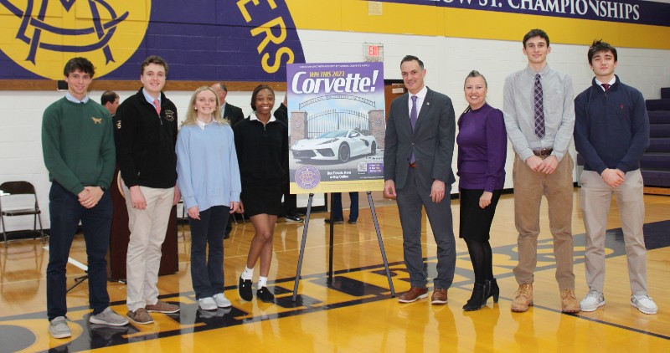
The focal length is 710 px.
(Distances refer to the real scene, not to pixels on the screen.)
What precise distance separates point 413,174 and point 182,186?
1.50 m

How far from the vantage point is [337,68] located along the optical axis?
16.8 ft

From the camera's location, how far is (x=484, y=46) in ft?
38.7

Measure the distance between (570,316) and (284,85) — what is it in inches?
249

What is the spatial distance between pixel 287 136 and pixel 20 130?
460 centimetres

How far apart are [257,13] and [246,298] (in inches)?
224

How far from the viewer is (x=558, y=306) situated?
4.50 m

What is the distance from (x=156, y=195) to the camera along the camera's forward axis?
432cm

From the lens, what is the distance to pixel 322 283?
17.8ft

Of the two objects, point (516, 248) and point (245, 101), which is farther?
point (245, 101)

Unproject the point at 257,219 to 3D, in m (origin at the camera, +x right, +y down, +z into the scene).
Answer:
(-0.53, 0.30, 4.87)

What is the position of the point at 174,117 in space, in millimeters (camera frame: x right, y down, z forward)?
(-1019, -375, 4496)

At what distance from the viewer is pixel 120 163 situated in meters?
4.25

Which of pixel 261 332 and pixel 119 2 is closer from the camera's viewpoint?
pixel 261 332

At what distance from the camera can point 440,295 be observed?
462 centimetres

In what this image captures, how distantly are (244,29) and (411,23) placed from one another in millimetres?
2855

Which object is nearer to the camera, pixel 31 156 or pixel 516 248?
pixel 516 248

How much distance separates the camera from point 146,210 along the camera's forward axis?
4309 mm

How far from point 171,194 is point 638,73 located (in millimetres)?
11797

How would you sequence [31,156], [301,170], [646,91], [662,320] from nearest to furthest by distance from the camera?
[662,320] → [301,170] → [31,156] → [646,91]

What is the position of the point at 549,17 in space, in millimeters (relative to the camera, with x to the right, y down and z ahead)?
(3782, -2809, 12461)

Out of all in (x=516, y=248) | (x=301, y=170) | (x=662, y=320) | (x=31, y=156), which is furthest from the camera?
(x=31, y=156)

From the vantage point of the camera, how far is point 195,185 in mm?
4527
